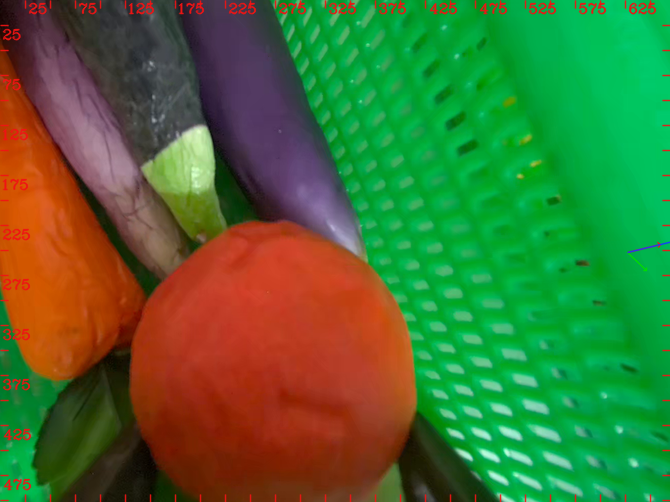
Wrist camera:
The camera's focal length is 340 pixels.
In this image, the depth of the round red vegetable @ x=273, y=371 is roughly 6 centimeters.
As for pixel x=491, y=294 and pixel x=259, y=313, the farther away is pixel x=491, y=294.
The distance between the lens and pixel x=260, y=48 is 11 centimeters.
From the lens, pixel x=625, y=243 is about 7 centimeters away.
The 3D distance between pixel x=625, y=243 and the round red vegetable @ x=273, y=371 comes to 7 centimeters.
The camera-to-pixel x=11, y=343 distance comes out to 10 centimeters.
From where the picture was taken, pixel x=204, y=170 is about 9 centimeters away.
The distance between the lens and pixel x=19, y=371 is 10 centimeters.
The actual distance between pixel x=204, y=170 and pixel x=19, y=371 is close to 10 centimeters.
